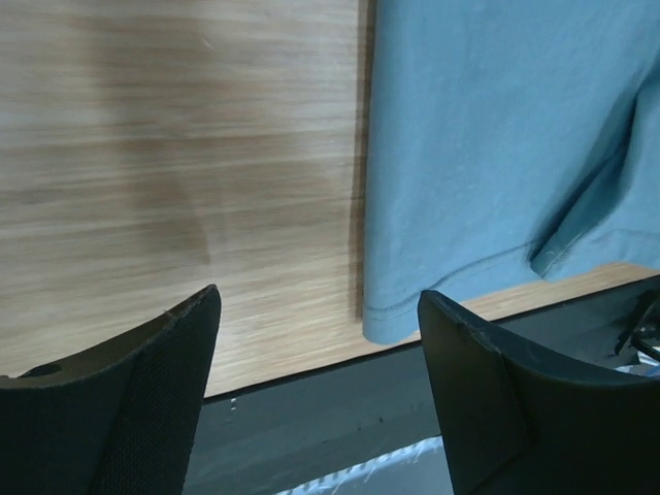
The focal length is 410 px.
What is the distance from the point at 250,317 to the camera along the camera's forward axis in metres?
0.179

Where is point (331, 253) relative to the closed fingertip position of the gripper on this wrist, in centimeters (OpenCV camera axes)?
(0.4, -1.7, 2.7)

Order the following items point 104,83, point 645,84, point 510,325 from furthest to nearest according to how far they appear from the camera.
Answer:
point 510,325, point 645,84, point 104,83

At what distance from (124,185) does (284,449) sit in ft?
0.601

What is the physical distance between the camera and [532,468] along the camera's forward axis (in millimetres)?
72

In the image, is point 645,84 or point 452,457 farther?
point 645,84

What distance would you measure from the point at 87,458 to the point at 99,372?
0.014m

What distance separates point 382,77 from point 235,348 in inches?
5.12

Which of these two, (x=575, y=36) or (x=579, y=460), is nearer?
(x=579, y=460)

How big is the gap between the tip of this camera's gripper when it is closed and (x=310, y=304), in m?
0.041

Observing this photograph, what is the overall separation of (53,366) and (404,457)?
0.290 metres

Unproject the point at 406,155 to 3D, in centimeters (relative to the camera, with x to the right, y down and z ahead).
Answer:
(3.0, -3.8, 16.2)

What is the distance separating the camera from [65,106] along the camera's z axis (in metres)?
0.111

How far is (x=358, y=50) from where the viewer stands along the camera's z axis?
0.439 ft

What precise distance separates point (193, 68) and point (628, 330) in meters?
0.389

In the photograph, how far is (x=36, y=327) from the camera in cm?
14.3

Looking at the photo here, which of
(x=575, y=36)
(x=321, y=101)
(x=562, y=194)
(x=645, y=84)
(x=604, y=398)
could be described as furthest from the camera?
(x=562, y=194)

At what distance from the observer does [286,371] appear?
209 millimetres

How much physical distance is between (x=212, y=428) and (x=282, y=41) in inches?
7.22

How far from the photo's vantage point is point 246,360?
193 millimetres

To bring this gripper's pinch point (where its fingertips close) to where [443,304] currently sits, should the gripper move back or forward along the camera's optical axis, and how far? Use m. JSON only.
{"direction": "back", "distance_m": 0.022}

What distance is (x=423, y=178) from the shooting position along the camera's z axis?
0.172 m

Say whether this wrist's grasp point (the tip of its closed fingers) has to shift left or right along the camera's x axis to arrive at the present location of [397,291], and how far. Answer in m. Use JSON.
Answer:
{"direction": "right", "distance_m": 0.036}

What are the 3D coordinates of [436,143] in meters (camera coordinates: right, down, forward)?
(0.043, -0.043, 0.165)

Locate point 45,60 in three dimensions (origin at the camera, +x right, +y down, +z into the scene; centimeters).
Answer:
(-7.4, -4.9, 10.4)

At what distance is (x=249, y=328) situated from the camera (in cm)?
18.3

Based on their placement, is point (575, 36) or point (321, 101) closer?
point (321, 101)
